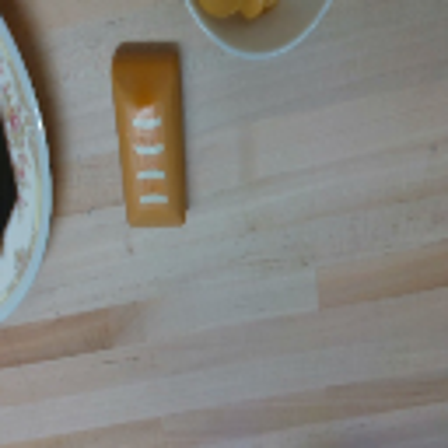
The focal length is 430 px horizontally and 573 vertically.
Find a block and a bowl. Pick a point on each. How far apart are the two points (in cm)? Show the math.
Block: pixel (148, 134), depth: about 31.7 cm
Bowl: pixel (264, 29), depth: about 27.7 cm
Offset across the image: about 9.2 cm
Depth offset = 31.7 - 27.7 = 4.0 cm
Distance = sqrt(offset across the image^2 + depth offset^2) = sqrt(9.2^2 + 4.0^2) = 10.0 cm
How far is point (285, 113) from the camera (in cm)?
33.3
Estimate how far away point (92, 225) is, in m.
0.37
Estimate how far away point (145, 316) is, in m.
0.40
